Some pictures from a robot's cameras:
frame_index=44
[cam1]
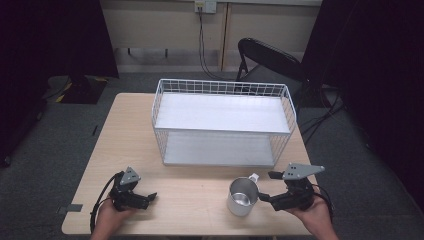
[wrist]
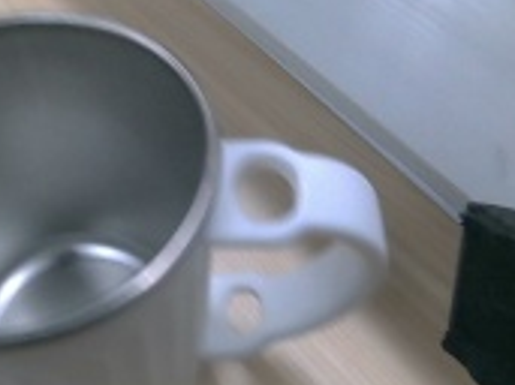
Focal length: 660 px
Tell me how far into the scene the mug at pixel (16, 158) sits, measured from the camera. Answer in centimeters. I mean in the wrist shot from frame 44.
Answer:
about 18.3 centimeters
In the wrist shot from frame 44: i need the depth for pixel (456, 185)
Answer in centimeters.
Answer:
about 24.0 centimeters
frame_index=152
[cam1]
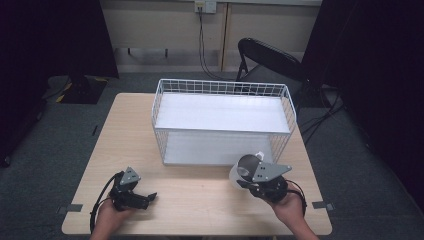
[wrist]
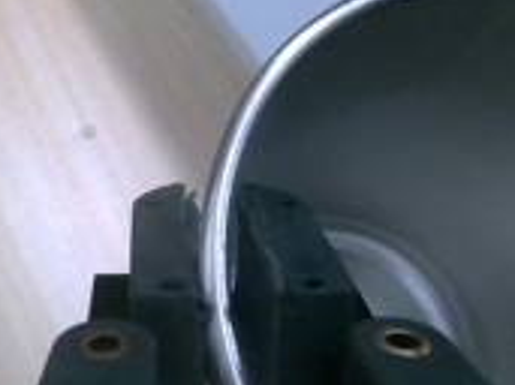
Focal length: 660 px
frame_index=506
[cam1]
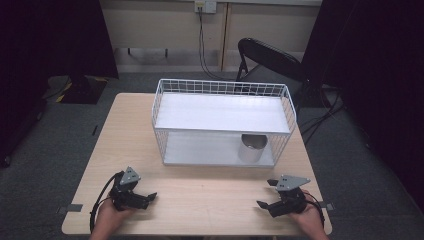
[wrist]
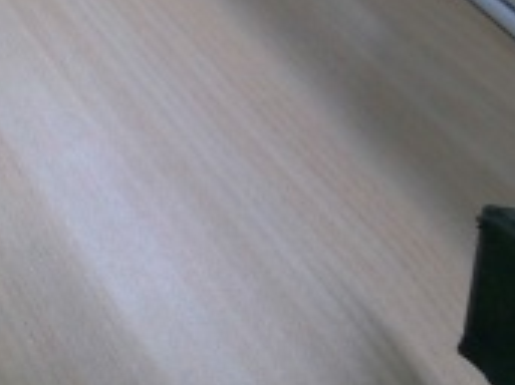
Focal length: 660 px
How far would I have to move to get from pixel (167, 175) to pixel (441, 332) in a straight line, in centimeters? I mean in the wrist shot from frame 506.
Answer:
about 5.9 centimeters
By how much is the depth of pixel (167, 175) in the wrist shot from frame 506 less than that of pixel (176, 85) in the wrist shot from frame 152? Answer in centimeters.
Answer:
14.4 centimeters
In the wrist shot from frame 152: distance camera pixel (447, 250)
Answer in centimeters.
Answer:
about 18.4 centimeters
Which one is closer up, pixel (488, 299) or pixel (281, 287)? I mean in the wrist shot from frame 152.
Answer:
pixel (281, 287)
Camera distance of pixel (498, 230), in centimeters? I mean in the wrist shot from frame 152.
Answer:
about 17.7 centimeters
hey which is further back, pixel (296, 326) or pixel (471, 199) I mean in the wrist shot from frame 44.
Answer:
pixel (471, 199)
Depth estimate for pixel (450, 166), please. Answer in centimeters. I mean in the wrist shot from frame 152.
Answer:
about 17.5 centimeters
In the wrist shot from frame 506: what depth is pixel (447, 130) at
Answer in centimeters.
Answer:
about 15.0 centimeters
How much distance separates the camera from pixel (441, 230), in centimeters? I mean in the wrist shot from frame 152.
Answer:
about 18.3 centimeters
